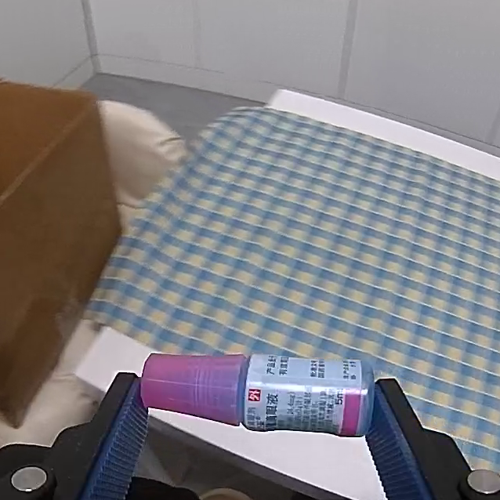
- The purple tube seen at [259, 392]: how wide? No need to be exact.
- It's about 0.02 m across.
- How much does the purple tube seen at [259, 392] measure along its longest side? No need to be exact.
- About 0.05 m.
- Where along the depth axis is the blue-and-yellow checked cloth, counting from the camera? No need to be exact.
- Looks like 0.56 m.
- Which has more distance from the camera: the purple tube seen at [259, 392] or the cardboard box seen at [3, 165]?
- The cardboard box sits farther back.
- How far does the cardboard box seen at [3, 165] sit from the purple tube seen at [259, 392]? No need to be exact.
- approx 0.59 m
